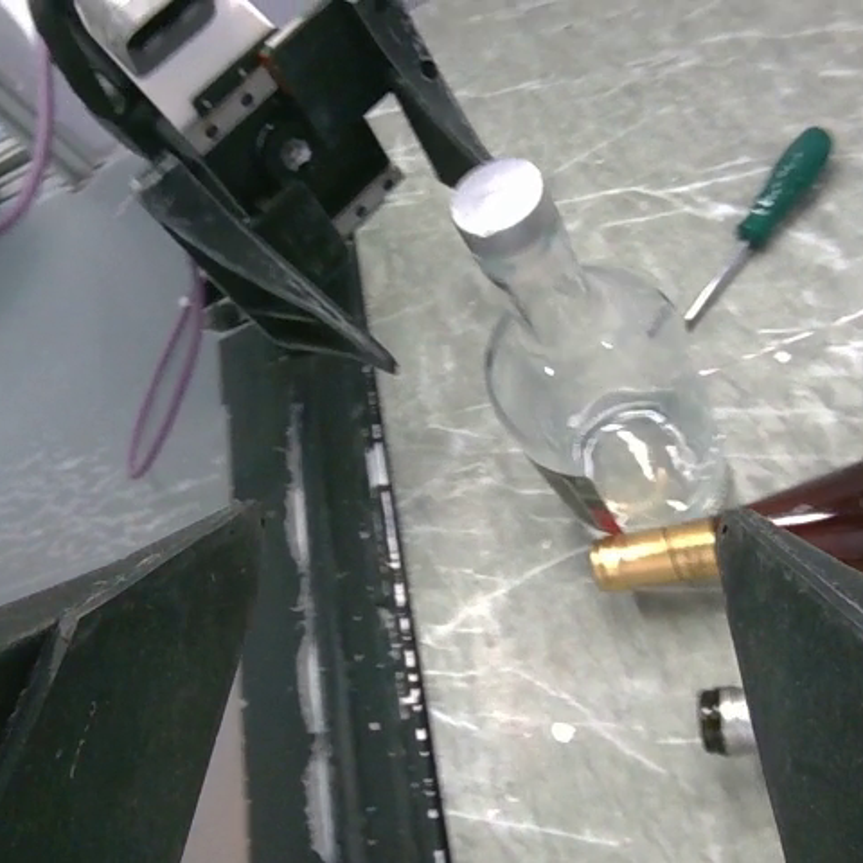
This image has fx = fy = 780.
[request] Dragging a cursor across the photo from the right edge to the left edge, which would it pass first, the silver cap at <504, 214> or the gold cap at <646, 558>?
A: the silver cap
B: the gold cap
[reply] B
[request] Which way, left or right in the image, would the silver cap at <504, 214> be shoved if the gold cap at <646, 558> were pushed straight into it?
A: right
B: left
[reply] B
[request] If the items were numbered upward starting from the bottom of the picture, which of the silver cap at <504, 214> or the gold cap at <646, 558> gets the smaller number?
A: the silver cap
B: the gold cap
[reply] B
